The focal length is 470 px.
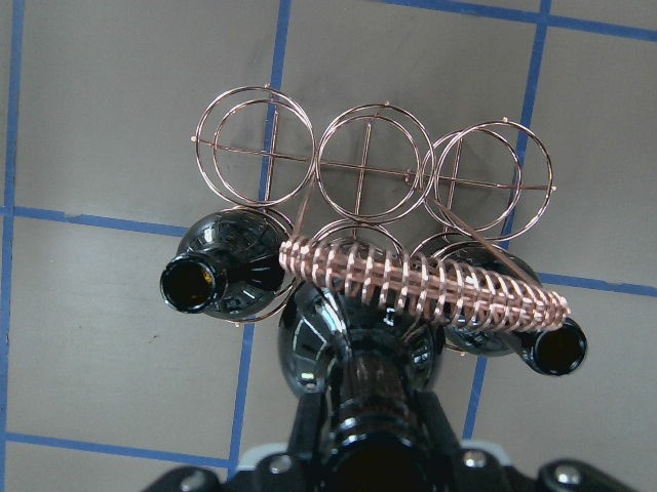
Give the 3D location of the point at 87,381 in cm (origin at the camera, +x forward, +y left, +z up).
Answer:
(48.5, 25.3, -14.3)

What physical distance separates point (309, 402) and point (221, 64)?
0.376 m

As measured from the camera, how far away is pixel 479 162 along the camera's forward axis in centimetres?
45.2

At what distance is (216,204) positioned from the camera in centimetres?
45.9

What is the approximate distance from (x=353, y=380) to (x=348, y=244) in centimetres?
4.1

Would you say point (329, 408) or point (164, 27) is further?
point (164, 27)

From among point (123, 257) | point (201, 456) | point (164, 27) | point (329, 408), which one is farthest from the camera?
point (201, 456)

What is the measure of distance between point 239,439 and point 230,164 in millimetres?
283

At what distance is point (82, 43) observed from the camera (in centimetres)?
43.6

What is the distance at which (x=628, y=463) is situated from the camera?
1.638 feet

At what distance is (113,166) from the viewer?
45.3cm

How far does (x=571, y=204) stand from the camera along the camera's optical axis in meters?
0.458

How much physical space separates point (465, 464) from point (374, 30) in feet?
1.342

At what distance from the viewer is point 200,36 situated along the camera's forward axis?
43.5 cm

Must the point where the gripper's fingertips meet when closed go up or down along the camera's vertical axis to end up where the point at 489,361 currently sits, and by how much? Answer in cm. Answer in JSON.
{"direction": "down", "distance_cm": 6.1}

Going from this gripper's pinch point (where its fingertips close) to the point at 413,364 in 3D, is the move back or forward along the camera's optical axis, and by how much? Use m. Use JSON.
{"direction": "forward", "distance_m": 0.022}

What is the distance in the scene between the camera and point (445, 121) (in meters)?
0.446

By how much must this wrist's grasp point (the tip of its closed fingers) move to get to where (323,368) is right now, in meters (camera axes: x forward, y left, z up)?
(0.013, 0.015, 0.014)

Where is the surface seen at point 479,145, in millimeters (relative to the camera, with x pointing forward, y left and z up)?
(450, -138, 93)

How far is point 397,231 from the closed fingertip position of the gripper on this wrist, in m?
0.313

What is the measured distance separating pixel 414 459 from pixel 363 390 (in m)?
0.026

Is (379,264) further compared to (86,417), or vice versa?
(86,417)

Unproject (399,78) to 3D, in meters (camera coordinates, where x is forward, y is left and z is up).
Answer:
(0.441, -0.061, 0.153)

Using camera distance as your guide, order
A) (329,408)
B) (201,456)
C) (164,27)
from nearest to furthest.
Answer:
(329,408) < (164,27) < (201,456)

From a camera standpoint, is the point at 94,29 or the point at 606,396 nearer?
the point at 94,29

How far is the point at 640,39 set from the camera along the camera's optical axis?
17.15 inches

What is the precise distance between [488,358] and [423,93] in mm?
270
